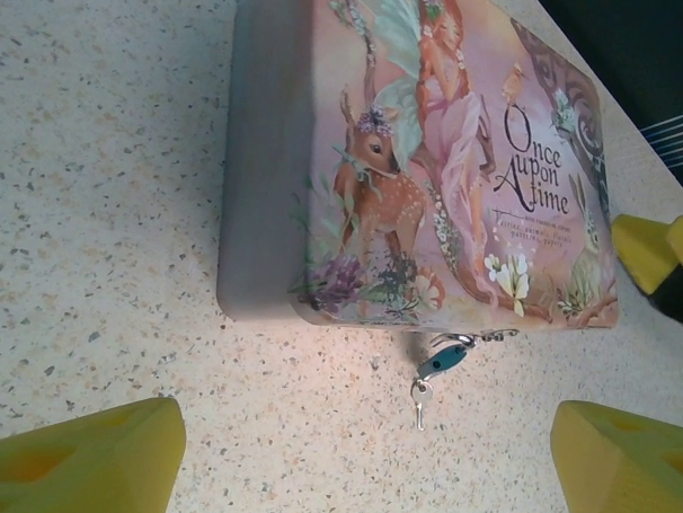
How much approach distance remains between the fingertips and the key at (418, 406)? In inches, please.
5.6 inches
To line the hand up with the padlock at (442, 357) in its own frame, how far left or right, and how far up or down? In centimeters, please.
right by 4.5 centimeters, down by 10.0 centimeters
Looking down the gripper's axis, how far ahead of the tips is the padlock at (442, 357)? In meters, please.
0.143 meters
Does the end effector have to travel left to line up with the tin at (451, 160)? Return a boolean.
false
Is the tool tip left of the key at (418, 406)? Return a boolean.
true
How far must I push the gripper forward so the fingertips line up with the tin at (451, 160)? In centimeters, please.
13.2 centimeters
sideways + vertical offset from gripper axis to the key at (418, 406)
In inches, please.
right by 1.3 inches, down by 5.5 inches
